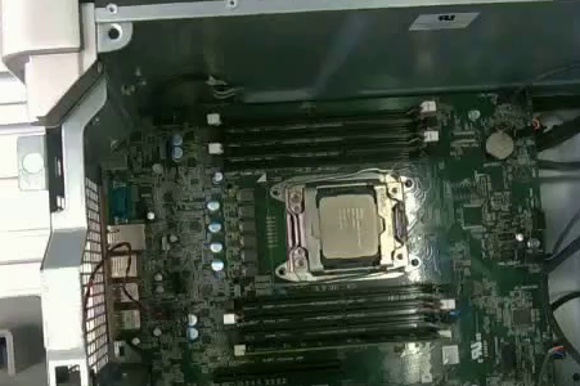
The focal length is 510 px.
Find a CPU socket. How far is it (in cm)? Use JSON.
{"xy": [345, 219], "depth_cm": 35.3}
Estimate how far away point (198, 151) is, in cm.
35.8
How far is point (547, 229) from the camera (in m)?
0.37
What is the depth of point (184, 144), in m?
0.36
